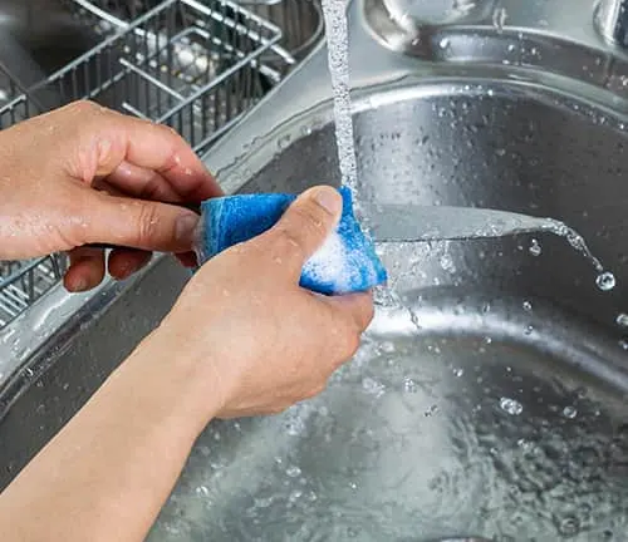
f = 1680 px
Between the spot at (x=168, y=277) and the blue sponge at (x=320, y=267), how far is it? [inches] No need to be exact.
Somewhere around 8 in.
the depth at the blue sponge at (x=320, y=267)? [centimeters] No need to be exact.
The camera is 88 cm from the blue sponge at (x=320, y=267).
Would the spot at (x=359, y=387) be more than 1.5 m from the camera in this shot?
No
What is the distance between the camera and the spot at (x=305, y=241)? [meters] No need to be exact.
It's roughly 0.84 m from the lens.
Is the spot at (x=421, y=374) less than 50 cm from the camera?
No
